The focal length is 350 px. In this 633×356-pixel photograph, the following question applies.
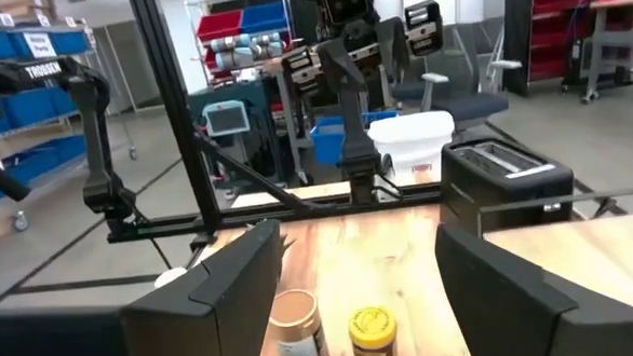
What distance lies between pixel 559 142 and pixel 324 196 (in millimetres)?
2869

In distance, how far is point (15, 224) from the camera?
3053 mm

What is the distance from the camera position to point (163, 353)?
0.140 feet

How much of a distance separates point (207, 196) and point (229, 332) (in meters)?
0.781

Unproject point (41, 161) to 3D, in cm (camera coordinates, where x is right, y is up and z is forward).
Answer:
(-274.1, 16.8, 356.4)

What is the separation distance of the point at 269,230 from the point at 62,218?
12.455 ft

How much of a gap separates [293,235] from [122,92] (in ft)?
18.257

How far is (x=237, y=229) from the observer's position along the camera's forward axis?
2.723ft

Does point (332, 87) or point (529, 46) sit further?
point (529, 46)

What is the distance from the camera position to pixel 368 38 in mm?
387

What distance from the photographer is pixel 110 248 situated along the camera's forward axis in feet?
8.054

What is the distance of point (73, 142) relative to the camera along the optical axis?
3.903m

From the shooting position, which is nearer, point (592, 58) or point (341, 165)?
point (341, 165)

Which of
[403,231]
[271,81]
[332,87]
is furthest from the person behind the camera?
[271,81]

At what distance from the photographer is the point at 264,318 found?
0.287ft

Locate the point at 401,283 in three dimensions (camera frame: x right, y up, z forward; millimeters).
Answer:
(137, -170, 560)

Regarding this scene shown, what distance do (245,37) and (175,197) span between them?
1500 mm

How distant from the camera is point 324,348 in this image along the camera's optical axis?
0.412 metres

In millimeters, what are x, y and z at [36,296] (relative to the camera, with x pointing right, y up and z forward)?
(-1631, -688, 2082)

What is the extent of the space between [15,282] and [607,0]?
5.348m

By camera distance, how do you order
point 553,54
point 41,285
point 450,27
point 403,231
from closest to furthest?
point 403,231
point 41,285
point 450,27
point 553,54

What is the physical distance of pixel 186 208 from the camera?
2.871m

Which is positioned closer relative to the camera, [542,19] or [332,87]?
[332,87]
